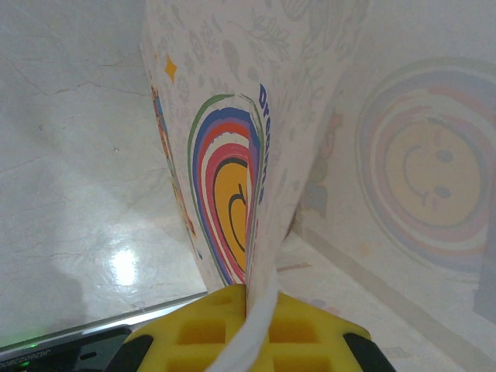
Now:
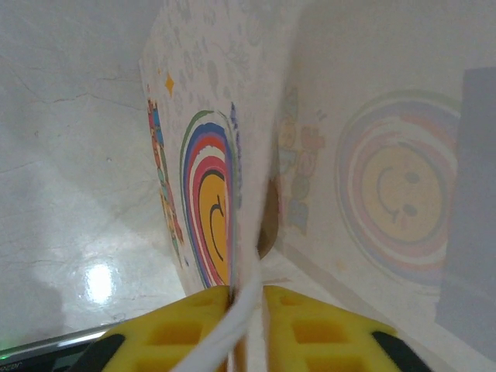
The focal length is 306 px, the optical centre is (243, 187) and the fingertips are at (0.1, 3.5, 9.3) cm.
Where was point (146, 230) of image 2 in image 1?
[160, 219]
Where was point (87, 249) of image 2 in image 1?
[102, 241]
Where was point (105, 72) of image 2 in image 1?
[105, 58]
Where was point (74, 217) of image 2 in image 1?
[86, 210]
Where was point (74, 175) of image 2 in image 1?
[83, 167]
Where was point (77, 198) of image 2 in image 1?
[88, 190]
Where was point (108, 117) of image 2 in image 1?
[112, 106]
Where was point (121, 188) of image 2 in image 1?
[131, 178]
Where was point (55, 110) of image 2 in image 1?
[57, 101]
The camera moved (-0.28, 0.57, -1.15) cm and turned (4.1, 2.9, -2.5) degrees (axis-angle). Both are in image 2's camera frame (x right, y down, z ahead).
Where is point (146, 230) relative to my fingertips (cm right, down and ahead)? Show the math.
Match in image 1: (160, 219)
Lens distortion: small
Corrected for the turn = (160, 219) rotated by (-4.1, -2.9, 2.5) degrees = (140, 238)
Shift in y = 238 - 230 = 8 px, too small to triangulate
Depth by eye ≈ 31.3 cm
Right of the camera = (x - centre x) × depth / focal length = (146 - 243) × 31.3 / 306 = -9.9 cm
Down from the camera = (y - centre y) × depth / focal length = (230 - 187) × 31.3 / 306 = 4.4 cm
Offset = (right, down, depth) - fingertips = (-9.9, 4.4, 31.3) - (0.1, 3.5, 9.3) = (-10.0, 0.9, 22.0) cm
Between the fingers? no
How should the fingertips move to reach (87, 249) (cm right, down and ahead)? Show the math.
Match in image 1: (102, 241)
Lens distortion: small, but the point shifts too little to triangulate reliably
Depth by eye ≈ 29.5 cm
Right of the camera ≈ -15.2 cm
Down from the camera ≈ 6.1 cm
Offset = (right, down, depth) - fingertips = (-15.2, 6.1, 29.5) - (0.1, 3.5, 9.3) = (-15.3, 2.6, 20.2) cm
Between the fingers? no
